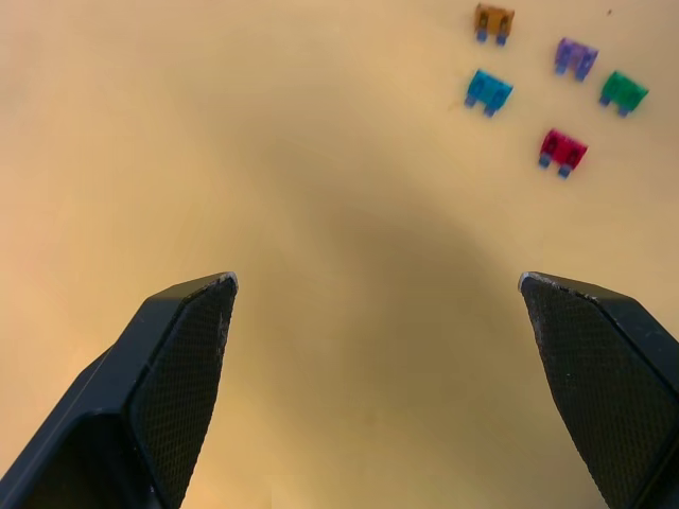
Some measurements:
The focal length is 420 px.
I wonder if the spot at pixel (564,407) is further away from the camera than the small fuses at (576,56).
A) Yes B) No
Answer: B) No
How far does the camera sit from the spot at pixel (602,57)?
A) 211 mm B) 364 mm
Answer: A) 211 mm
How far is the spot at pixel (206,415) from me, looking through this camera?
A) 82 mm B) 128 mm
Answer: A) 82 mm
